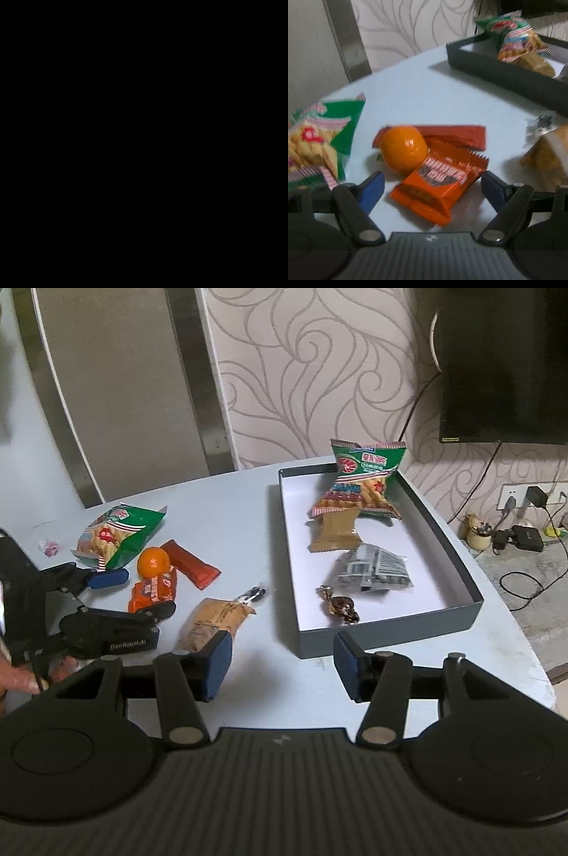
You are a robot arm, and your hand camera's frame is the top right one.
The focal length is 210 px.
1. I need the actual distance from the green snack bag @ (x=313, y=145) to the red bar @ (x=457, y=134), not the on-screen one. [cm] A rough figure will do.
13 cm
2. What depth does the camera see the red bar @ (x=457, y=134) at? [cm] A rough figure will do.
20 cm
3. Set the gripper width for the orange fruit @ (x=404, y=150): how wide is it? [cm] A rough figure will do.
4 cm
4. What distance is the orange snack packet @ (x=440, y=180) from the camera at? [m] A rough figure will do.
0.15 m
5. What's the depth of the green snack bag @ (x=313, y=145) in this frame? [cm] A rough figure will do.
15 cm
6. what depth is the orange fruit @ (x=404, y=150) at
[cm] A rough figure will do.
16 cm
